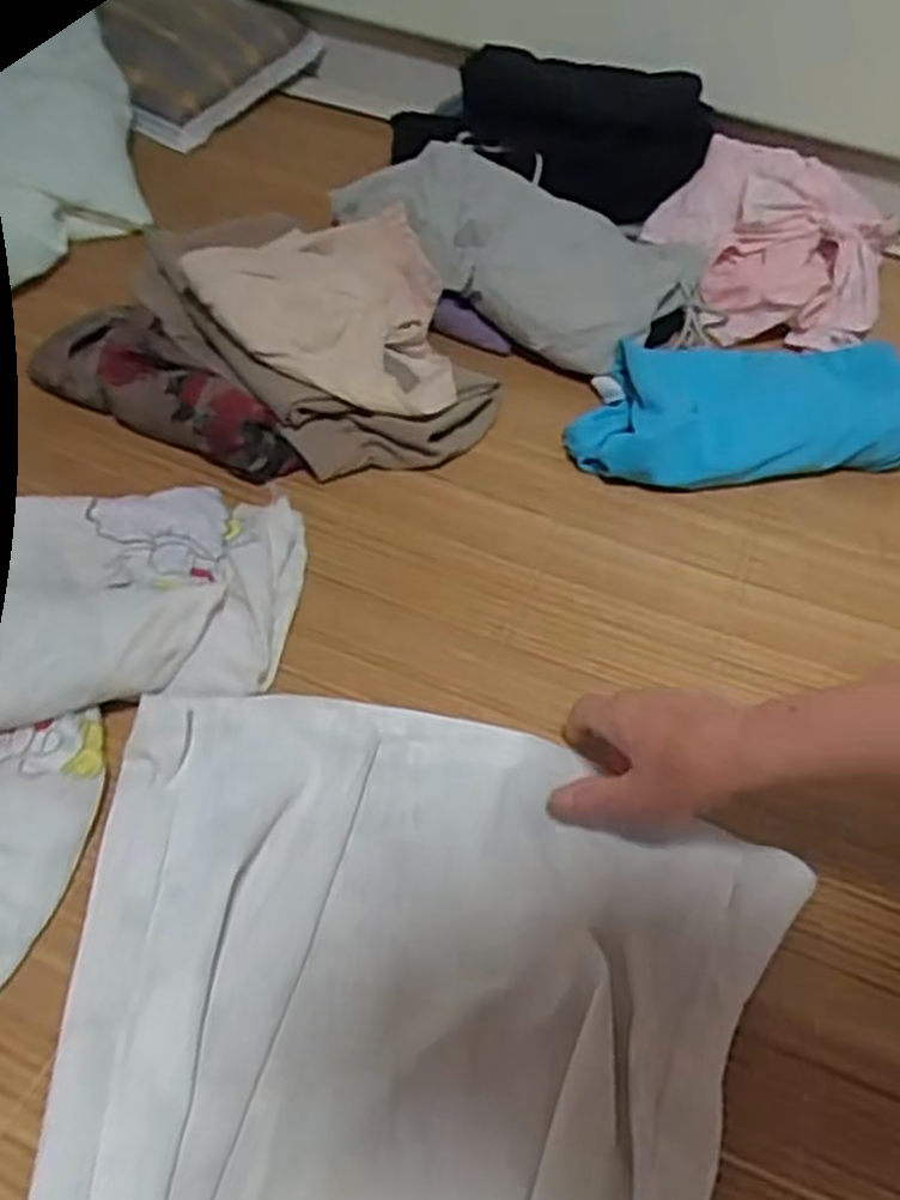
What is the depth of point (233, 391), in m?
0.748
